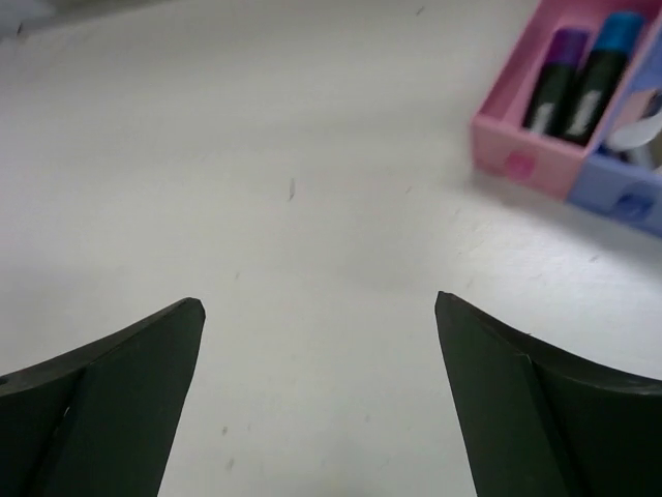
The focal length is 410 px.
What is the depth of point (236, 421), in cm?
34.9
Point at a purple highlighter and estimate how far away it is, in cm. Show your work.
Pixel: (543, 118)
Edges: (539, 74), (571, 85)
Size in pixels = √((571 - 539)² + (85 - 74)²) = 34 px
Actual size ≈ 2.4 cm
Distance from the camera = focal length × actual size / size in pixels = 410 × 2.4 / 34 = 28.9 cm
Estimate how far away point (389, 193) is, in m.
0.353
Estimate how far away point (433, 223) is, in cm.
33.4
